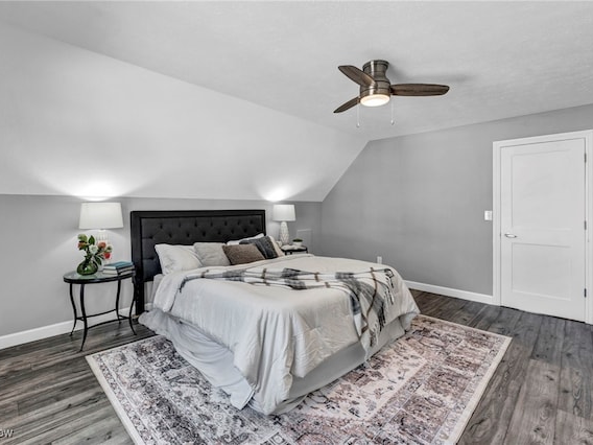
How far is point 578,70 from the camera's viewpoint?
2.71m

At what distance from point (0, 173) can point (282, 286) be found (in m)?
2.62

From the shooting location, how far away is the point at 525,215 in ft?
12.9

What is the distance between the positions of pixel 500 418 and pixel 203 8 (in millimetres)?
3125

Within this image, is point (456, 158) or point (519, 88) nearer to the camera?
point (519, 88)

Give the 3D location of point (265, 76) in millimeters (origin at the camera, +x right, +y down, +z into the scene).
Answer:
(-286, -1338, 2844)

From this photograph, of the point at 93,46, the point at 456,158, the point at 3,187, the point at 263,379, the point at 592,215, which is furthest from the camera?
the point at 456,158

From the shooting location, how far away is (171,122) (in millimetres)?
3211

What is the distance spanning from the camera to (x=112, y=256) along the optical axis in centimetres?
342

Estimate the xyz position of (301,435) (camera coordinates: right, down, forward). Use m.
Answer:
(0.03, 1.23, 1.79)

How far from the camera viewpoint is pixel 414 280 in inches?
195

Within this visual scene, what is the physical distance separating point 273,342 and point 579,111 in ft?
13.9

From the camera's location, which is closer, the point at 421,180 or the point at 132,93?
the point at 132,93

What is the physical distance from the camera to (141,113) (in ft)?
9.74

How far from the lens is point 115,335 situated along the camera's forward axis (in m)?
3.12

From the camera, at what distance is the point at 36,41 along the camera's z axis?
2147 mm

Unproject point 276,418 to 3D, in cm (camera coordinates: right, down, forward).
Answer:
(-13, 122, 193)

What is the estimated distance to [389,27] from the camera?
2073 mm

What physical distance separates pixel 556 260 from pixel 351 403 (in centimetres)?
329

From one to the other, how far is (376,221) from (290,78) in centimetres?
319

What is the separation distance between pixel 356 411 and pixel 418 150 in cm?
393

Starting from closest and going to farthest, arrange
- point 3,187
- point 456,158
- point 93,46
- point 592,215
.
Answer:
1. point 93,46
2. point 3,187
3. point 592,215
4. point 456,158

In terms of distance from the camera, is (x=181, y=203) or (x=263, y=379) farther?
(x=181, y=203)
